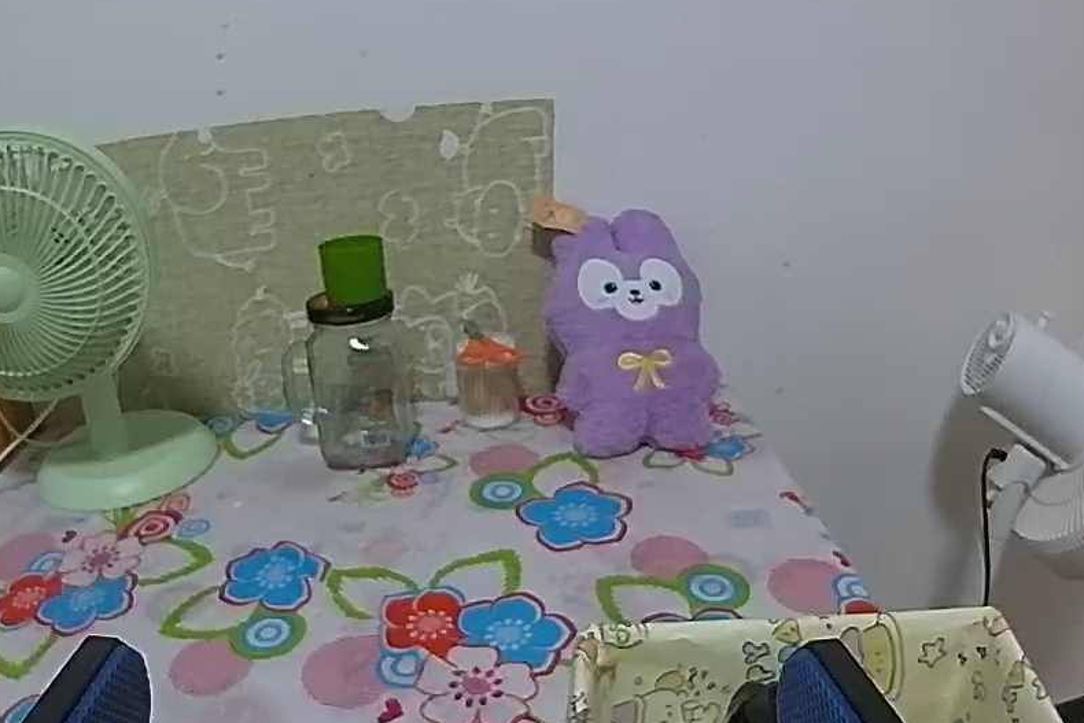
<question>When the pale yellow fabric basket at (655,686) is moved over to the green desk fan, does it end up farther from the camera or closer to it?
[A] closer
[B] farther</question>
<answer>B</answer>
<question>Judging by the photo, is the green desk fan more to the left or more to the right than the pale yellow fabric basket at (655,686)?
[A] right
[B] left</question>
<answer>B</answer>
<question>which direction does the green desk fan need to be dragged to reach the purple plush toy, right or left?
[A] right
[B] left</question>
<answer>A</answer>
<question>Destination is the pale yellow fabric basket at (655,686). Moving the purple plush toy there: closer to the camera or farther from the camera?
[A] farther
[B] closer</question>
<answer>B</answer>
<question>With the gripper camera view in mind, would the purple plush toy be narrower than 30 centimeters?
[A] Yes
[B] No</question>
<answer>A</answer>
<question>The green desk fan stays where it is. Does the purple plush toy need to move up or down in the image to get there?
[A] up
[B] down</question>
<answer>A</answer>
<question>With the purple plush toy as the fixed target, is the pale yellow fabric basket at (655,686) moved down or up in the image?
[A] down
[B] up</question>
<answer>B</answer>
